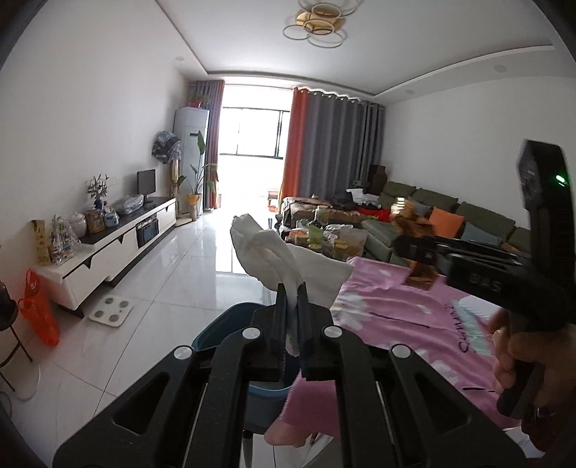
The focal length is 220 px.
[request] Are the camera and the counter located at 396,306 less than 2.7 feet apart? (yes/no)
[reply] Yes.
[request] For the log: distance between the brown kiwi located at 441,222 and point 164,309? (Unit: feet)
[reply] Brown kiwi not visible.
[request] Range to the teal bin? (Unit: feet)
[reply] 1.2 feet.
[request] Of point 162,142 and point 337,124, which one is farther from the camera?
[reply] Point 337,124.
[request] Locate the white tissue and estimate the distance from the camera (feet).
[reply] 277,256, 0.4 feet
